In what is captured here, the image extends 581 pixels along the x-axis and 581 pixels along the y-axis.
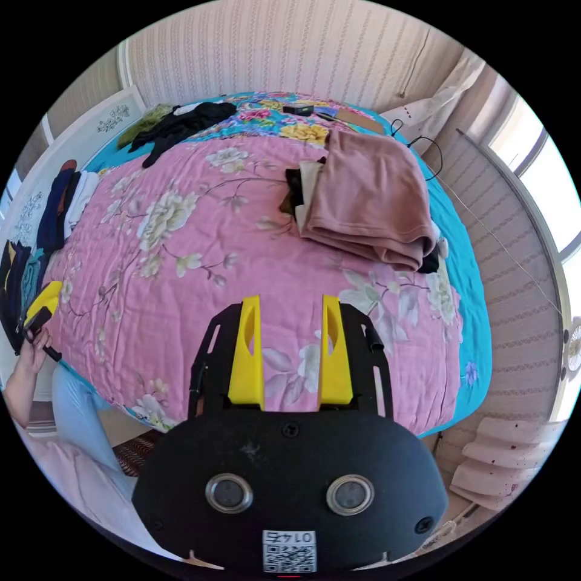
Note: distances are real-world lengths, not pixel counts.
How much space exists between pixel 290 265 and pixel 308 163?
234mm

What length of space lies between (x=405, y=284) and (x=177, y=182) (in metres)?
0.554

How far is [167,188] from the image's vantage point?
29.8cm

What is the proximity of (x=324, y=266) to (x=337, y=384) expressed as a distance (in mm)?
226

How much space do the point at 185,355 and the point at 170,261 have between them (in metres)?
0.160

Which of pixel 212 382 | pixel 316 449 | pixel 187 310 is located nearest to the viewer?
pixel 316 449

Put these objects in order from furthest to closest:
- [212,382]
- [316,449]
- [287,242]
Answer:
[287,242], [212,382], [316,449]

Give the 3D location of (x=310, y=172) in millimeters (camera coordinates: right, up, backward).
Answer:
(36, 235, -270)

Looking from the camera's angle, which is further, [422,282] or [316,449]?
[422,282]

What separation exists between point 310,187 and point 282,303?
21.2 cm

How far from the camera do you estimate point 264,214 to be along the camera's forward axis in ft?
0.958

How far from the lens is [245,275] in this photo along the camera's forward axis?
0.832 ft

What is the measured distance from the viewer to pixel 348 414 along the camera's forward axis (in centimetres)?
4.7

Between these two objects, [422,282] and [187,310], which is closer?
[187,310]

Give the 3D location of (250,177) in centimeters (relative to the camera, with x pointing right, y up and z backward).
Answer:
(-8.9, 26.1, -31.3)

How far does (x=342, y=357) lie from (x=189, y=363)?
8.88 inches

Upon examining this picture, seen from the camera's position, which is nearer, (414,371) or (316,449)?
(316,449)

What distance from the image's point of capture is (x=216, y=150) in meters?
0.344

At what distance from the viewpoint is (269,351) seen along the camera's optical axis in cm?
22.5

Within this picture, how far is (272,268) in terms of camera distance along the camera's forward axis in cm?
26.1

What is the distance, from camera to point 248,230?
27.9 centimetres

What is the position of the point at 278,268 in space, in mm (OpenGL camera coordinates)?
(-20, 44, -261)

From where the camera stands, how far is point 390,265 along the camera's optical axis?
0.286 meters
